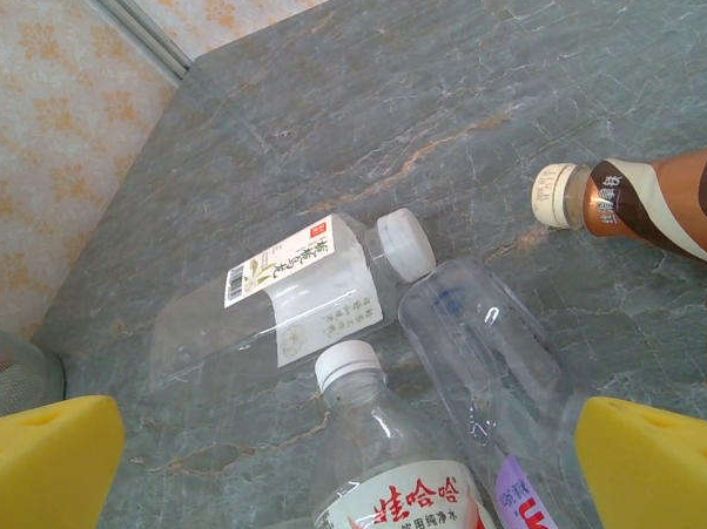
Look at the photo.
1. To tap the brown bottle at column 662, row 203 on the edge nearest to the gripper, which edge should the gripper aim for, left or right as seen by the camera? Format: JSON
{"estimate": "left"}
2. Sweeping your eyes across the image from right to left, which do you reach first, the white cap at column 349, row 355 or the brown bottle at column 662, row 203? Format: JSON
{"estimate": "the brown bottle"}
